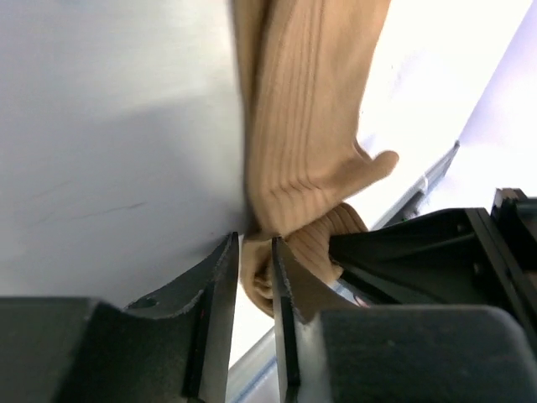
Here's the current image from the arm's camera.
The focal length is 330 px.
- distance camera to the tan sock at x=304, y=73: 11.9 cm
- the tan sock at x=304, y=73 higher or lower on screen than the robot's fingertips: higher
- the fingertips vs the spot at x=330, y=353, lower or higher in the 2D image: higher
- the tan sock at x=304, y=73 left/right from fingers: right 1.9 cm
